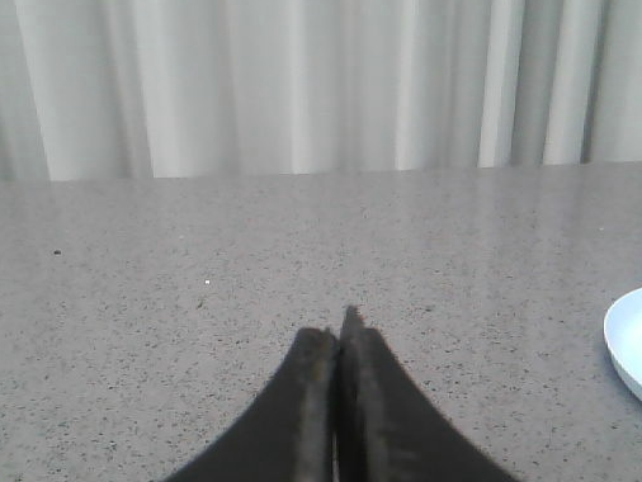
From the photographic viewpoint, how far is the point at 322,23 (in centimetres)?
71.8

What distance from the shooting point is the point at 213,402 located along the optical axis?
1.287ft

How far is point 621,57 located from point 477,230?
33.1 centimetres

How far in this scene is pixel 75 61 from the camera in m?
0.74

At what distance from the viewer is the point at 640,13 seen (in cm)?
72.2

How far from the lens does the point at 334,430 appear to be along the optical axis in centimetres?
10.3

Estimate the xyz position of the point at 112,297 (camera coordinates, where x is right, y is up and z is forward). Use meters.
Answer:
(-0.170, -0.046, 0.517)

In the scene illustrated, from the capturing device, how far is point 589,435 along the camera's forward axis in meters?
0.35

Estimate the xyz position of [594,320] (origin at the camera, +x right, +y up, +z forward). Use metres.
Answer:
(0.203, -0.059, 0.460)

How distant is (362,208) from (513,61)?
0.26 meters

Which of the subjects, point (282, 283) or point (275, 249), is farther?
point (275, 249)

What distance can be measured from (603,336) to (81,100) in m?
0.63

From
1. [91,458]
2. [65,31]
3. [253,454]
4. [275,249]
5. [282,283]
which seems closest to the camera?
[253,454]

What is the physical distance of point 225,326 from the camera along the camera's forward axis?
47.1cm

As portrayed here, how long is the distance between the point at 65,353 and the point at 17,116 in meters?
0.44

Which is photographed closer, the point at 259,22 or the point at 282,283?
the point at 282,283

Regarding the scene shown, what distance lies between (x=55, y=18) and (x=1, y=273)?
0.32 meters

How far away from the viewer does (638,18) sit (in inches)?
28.49

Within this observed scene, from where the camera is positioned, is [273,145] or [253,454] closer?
[253,454]

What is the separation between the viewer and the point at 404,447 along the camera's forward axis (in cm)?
7.7

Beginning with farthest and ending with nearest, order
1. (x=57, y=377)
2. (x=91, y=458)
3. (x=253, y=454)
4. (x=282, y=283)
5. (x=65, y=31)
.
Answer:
(x=65, y=31) → (x=282, y=283) → (x=57, y=377) → (x=91, y=458) → (x=253, y=454)

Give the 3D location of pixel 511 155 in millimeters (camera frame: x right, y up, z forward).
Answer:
(247, 111, 796)

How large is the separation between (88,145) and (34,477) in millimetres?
515
